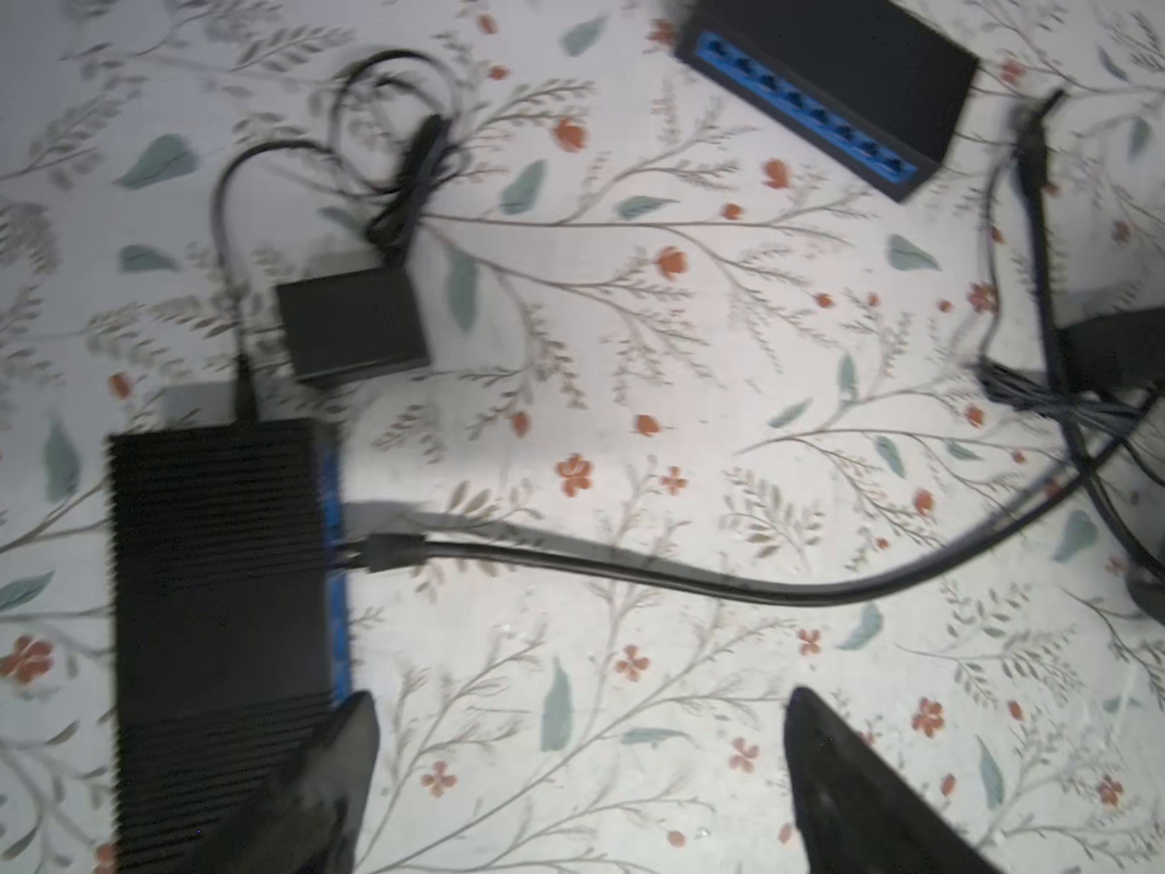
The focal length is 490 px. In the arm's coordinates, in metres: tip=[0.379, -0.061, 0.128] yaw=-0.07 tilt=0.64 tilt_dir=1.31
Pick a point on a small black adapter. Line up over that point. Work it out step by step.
Small black adapter: pixel (349, 318)
Spot straight below the gripper: (538, 613)
Offset right in the image ≈ -0.075 m
Offset up in the image ≈ 0.107 m
Image right, in the arm's axes = (cos(yaw), sin(yaw)) = (cos(-0.07), sin(-0.07)) = (0.998, -0.070)
Image up, in the arm's axes = (-sin(yaw), cos(yaw)) = (0.070, 0.998)
Move = offset right × image right + offset up × image up = -0.075 × (0.998, -0.070) + 0.107 × (0.070, 0.998) = (-0.067, 0.112) m
Target = tip + move = (0.379, -0.061) + (-0.067, 0.112) = (0.312, 0.051) m
Length of the move = √((-0.067)² + 0.112²) = 0.131 m
Lined up to begin with (within 0.02 m)? 0.131 ≥ 0.02, so no
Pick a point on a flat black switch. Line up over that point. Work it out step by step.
Flat black switch: pixel (833, 81)
Spot straight below the gripper: (538, 613)
Offset right in the image ≈ 0.133 m
Offset up in the image ≈ 0.224 m
Image right, in the arm's axes = (cos(yaw), sin(yaw)) = (cos(-0.07), sin(-0.07)) = (0.998, -0.070)
Image up, in the arm's axes = (-sin(yaw), cos(yaw)) = (0.070, 0.998)
Move = offset right × image right + offset up × image up = 0.133 × (0.998, -0.070) + 0.224 × (0.070, 0.998) = (0.148, 0.214) m
Target = tip + move = (0.379, -0.061) + (0.148, 0.214) = (0.527, 0.153) m
Length of the move = √(0.148² + 0.214²) = 0.260 m
Lined up to begin with (within 0.02 m)? 0.260 ≥ 0.02, so no
